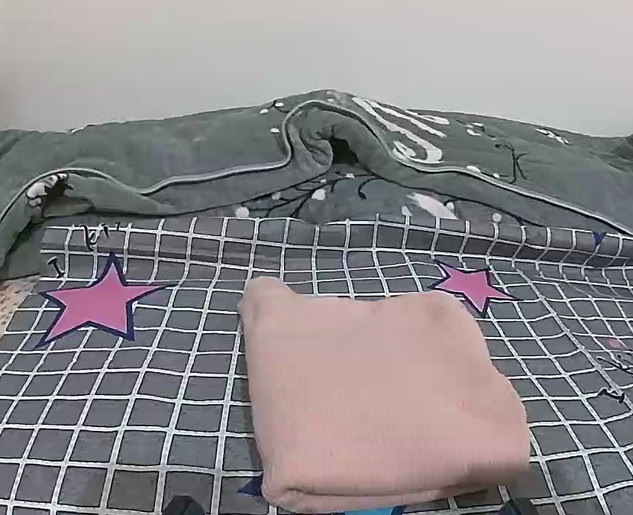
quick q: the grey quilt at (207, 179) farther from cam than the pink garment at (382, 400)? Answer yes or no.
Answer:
Yes
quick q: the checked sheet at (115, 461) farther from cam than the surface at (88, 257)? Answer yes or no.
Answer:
No
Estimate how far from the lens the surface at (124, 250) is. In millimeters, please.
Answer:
591 mm
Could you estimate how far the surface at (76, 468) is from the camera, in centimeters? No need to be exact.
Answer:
30 cm
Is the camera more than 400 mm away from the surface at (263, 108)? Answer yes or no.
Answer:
Yes
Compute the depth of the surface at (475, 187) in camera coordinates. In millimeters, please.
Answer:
682 mm
